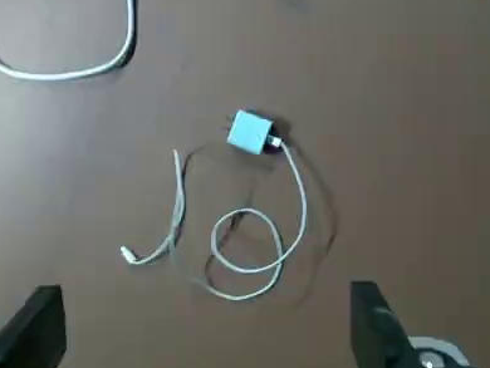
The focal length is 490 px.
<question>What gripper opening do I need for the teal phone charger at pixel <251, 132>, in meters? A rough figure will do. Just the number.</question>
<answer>0.04</answer>
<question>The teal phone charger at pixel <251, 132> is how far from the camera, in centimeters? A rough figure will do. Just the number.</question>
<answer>57</answer>
